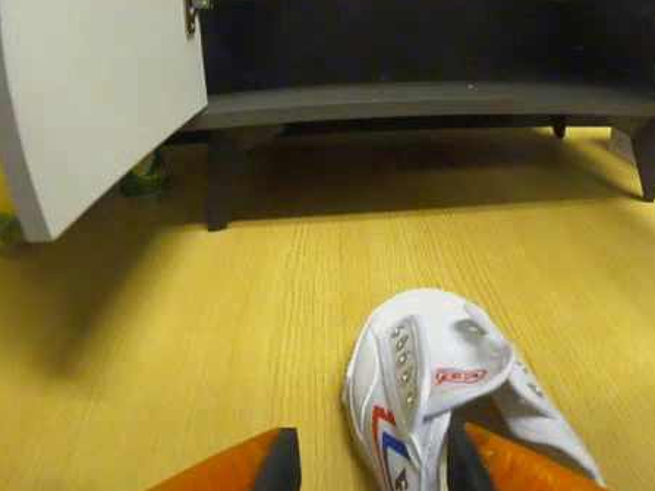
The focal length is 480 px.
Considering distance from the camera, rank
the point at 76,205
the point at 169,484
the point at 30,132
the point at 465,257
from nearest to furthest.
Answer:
the point at 169,484
the point at 30,132
the point at 76,205
the point at 465,257

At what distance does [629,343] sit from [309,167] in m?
0.431

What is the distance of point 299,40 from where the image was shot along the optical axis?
1.923 ft

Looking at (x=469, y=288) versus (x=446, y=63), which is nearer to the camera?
(x=469, y=288)

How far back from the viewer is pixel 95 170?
8.12 inches

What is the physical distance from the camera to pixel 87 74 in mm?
189

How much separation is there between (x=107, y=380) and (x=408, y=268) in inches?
9.66

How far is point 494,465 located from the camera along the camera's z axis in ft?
0.373

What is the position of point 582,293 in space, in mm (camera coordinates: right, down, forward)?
(193, 45, 318)

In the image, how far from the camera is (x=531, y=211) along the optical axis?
43.9 centimetres

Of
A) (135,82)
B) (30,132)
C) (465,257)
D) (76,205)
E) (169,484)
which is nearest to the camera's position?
(169,484)

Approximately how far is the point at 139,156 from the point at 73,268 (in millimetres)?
209

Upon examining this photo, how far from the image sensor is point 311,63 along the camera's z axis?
60.6 centimetres

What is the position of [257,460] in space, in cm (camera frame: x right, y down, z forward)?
(-2.2, 7.3, 12.6)

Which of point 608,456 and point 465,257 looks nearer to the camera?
point 608,456

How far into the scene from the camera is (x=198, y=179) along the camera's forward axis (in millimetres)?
567

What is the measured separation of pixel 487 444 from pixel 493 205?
14.54 inches

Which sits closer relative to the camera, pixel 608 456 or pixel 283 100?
pixel 608 456

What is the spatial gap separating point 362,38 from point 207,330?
0.491 metres

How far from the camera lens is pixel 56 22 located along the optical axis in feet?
0.509

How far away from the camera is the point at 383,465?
17.9 cm

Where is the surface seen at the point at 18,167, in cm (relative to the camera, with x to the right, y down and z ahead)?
(-12.2, -3.1, 15.2)

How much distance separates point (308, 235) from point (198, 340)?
0.548 feet
